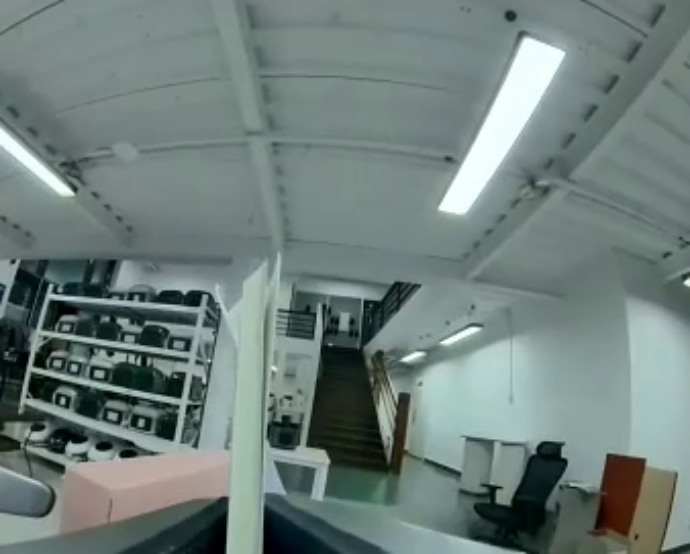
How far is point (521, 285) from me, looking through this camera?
3.569 m.
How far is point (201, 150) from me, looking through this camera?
2.188 m.
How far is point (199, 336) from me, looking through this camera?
2.519 m.
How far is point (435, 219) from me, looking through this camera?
2.930 m.
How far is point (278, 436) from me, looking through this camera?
2.224 m.
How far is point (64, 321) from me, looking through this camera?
2.529 m.
